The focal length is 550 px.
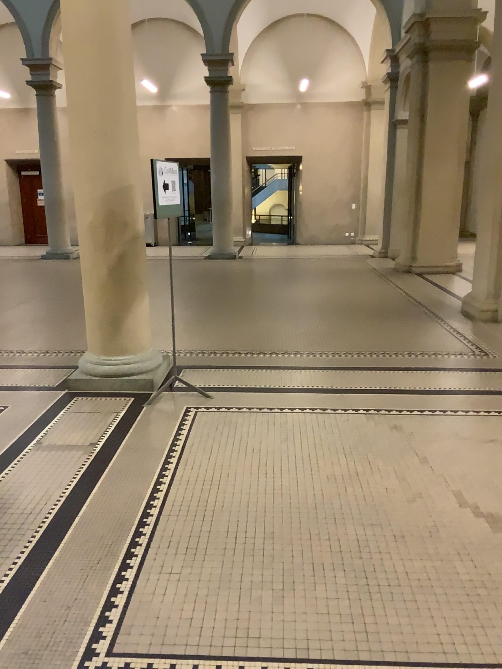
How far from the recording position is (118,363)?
4664 millimetres

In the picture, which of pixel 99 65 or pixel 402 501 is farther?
pixel 99 65

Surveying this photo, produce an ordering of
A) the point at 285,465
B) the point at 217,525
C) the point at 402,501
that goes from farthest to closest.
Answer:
the point at 285,465
the point at 402,501
the point at 217,525

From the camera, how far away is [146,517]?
2.78 meters

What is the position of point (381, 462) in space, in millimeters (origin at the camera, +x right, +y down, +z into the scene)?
(785, 807, 3303)

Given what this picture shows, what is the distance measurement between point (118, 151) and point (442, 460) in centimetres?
322

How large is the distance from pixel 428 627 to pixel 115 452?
2.07 metres

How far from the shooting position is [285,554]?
8.14 ft

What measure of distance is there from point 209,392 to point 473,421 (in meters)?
1.96

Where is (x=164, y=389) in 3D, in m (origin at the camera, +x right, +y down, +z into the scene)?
(-0.68, 0.50, 4.46)

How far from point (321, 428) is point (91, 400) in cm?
181

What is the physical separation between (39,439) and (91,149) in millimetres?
2170

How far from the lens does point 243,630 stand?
81.1 inches

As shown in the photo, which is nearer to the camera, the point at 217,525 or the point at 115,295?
the point at 217,525

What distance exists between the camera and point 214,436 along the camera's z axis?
3680 millimetres

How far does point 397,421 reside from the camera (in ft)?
12.8

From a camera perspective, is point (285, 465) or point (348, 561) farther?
point (285, 465)

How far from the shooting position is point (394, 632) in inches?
80.4

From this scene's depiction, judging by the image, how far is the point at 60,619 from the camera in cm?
212

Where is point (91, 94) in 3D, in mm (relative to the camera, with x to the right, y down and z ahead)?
(-1177, -1733, 4121)

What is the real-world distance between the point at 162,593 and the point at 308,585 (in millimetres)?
599

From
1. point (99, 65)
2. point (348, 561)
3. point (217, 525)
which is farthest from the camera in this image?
point (99, 65)

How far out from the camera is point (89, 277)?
4.40 m
